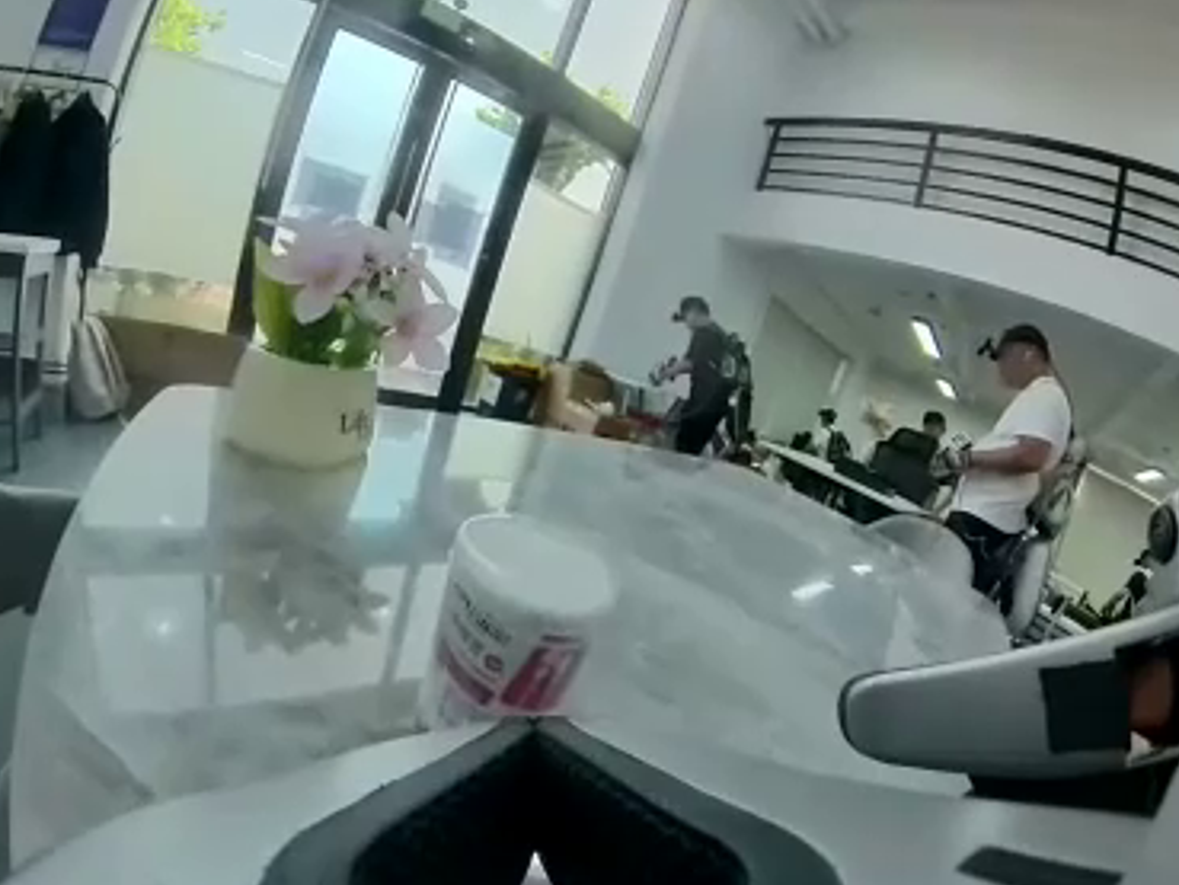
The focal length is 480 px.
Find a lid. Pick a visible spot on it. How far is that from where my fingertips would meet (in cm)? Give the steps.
Where the fingertips would meet: pixel (558, 705), depth ≈ 11.0 cm
Lid: pixel (538, 567), depth ≈ 15.1 cm
Ahead = object depth - fingertip depth = 15.1 - 11.0 = 4.1 cm
Right of the fingertips ≈ -0.4 cm
Down from the fingertips ≈ -2.7 cm
Total distance = √(ahead² + right² + down²) = √(4.1² + (-0.4)² + (-2.7)²) = 4.9 cm
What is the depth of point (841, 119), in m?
3.089
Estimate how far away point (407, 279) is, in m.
0.310
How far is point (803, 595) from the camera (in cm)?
40.9
